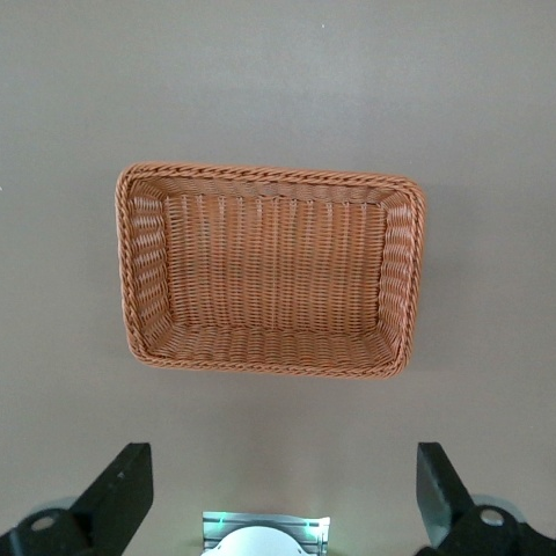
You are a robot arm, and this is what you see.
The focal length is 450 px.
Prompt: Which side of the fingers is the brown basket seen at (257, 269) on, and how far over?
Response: 6.1 cm to the left or so.

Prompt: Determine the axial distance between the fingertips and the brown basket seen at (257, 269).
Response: It's 40.2 cm.

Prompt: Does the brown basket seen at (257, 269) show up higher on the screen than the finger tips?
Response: Yes.

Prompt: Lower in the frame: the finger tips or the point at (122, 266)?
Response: In the frame, the finger tips appear lower than the point at (122, 266).

